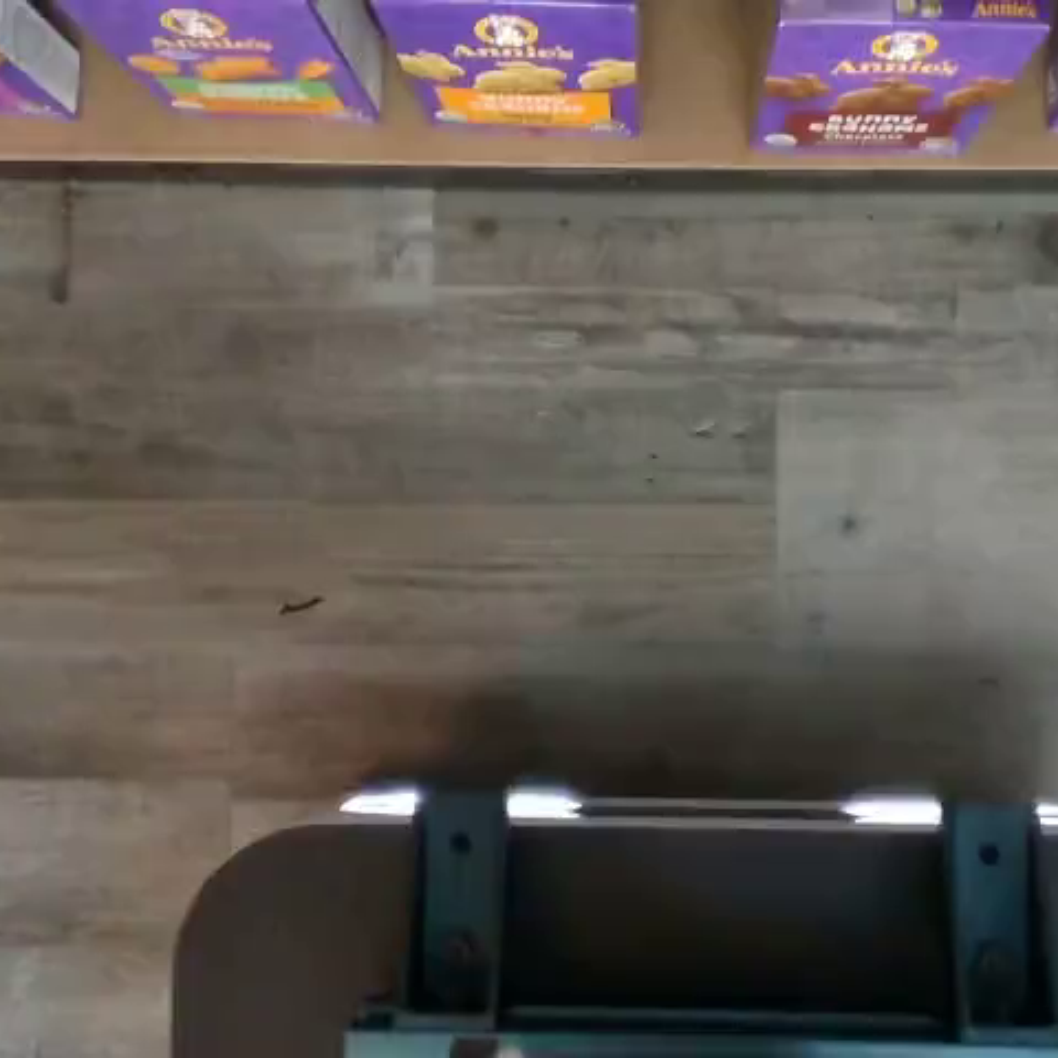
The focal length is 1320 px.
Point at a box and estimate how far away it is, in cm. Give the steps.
Location: (867, 76)
Edge pixels: (765, 77), (1015, 77)
Size in pixels = 1015 - 765 = 250 px
Actual size ≈ 13.7 cm
Distance = focal length * actual size / size in pixels = 1320 * 13.7 / 250 = 72.3 cm
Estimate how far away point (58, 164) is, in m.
0.967
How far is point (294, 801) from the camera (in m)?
0.955
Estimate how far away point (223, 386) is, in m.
0.962
